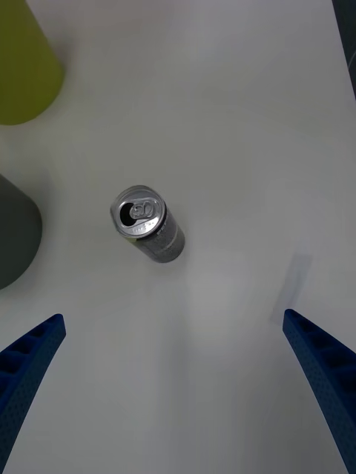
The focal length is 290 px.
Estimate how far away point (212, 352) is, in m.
0.315
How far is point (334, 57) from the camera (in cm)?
38.9
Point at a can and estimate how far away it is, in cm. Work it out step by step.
Pixel: (144, 218)
Endpoints: (131, 242), (167, 207)
Apparent size = √((167 - 131)² + (242 - 207)²) = 50 px
Real size ≈ 4.7 cm
Depth = focal length × real size / apparent size = 290 × 4.7 / 50 = 27.3 cm
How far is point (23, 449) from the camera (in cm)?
32.9
